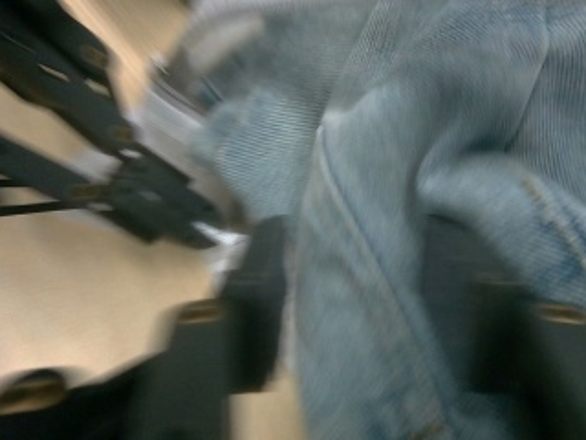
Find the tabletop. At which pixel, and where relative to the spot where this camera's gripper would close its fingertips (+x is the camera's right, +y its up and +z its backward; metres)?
(48, 294), offset (-0.109, -0.020, -0.045)

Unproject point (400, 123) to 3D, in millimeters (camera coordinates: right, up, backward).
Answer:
(26, 24, -96)

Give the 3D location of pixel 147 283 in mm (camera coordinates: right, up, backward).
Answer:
(-55, -24, -153)

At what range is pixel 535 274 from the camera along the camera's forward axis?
3.28 inches

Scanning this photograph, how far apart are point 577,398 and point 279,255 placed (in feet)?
0.187

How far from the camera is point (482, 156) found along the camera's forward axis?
98 millimetres

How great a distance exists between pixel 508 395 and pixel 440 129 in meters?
0.060

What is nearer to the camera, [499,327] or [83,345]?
[499,327]

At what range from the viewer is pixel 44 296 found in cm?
15.7

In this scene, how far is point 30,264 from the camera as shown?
162 mm

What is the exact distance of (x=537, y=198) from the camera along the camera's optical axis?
0.087m

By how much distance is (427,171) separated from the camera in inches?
3.80

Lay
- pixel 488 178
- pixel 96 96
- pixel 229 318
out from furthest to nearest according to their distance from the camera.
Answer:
pixel 96 96 > pixel 488 178 > pixel 229 318

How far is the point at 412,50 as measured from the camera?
0.099 meters

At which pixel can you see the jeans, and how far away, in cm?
[480,156], 9.8 cm

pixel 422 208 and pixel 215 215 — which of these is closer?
pixel 422 208

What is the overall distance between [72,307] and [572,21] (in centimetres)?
18.2

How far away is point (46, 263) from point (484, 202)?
0.160 metres

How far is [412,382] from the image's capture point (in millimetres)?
89
